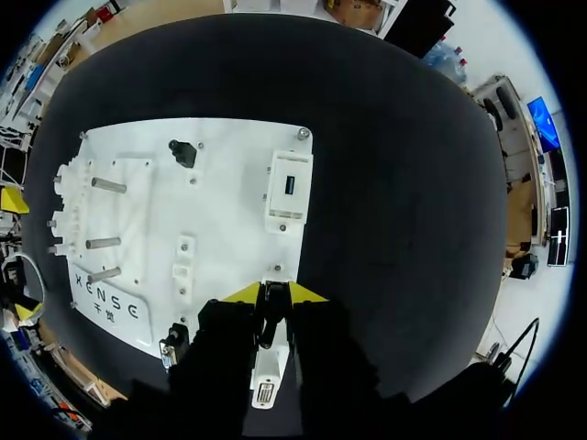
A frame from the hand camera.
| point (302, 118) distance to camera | 160 millimeters. |
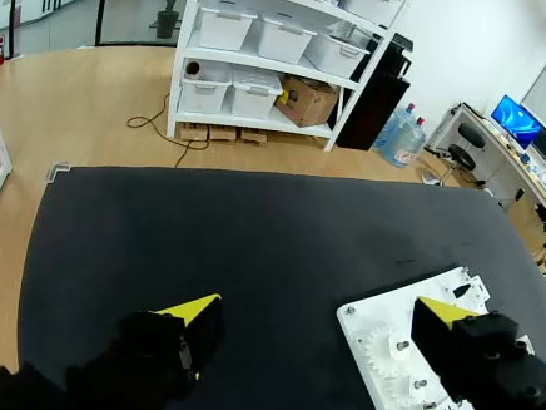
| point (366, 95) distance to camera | 1602 millimeters. |
